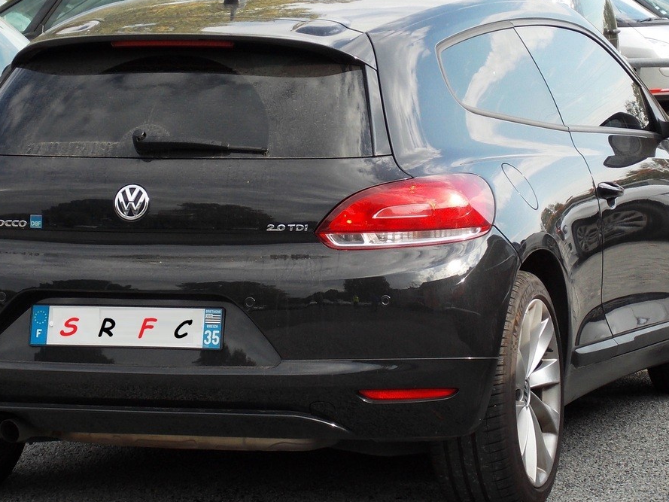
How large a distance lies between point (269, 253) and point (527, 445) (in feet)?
3.47

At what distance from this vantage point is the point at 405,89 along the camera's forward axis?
407 centimetres

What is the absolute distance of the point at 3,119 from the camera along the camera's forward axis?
4.20 meters

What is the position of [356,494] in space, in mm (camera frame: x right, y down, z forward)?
(71, 792, 4585)

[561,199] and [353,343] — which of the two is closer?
[353,343]

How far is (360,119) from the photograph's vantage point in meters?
3.93

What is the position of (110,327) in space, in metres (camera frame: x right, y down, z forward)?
(-0.62, 0.21, 3.86)

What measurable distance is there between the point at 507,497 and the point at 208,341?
3.44 feet

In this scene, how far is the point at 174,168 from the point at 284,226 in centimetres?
37

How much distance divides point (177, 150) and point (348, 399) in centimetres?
85

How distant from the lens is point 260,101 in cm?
396

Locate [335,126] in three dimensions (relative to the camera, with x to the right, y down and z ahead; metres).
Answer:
(0.00, -0.35, 3.91)

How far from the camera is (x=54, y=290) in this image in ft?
12.7

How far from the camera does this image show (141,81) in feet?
13.4

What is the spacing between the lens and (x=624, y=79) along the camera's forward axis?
18.8 feet

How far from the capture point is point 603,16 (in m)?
14.2

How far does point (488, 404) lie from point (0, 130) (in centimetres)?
165

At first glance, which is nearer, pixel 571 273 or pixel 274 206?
pixel 274 206

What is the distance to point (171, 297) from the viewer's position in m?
3.82

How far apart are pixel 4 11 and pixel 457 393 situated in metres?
7.61

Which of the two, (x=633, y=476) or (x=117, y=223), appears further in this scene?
(x=633, y=476)
